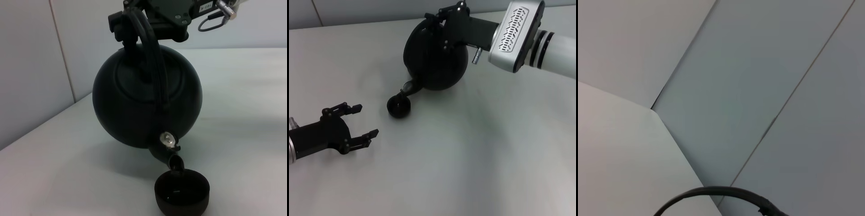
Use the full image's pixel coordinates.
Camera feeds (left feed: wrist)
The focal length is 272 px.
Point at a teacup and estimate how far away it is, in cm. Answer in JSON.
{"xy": [181, 193], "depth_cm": 28.1}
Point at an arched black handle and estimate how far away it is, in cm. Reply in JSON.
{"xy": [147, 43], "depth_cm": 23.2}
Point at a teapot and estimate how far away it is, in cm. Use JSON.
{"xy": [145, 101], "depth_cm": 26.5}
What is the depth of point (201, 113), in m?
0.442
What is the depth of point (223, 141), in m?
0.363
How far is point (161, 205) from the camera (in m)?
0.245
